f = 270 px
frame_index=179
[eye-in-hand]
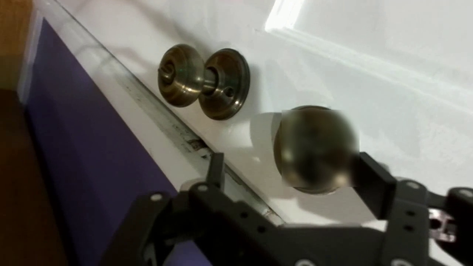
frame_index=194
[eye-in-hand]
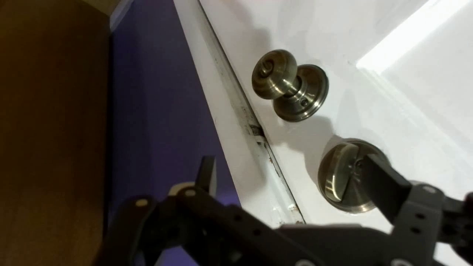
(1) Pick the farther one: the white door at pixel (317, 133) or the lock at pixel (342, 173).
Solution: The white door
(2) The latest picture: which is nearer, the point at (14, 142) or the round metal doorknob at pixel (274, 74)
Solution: The round metal doorknob at pixel (274, 74)
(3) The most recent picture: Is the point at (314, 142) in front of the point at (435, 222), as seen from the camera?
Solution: No
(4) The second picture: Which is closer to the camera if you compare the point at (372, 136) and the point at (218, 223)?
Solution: The point at (218, 223)
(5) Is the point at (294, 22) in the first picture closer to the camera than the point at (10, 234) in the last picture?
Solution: Yes
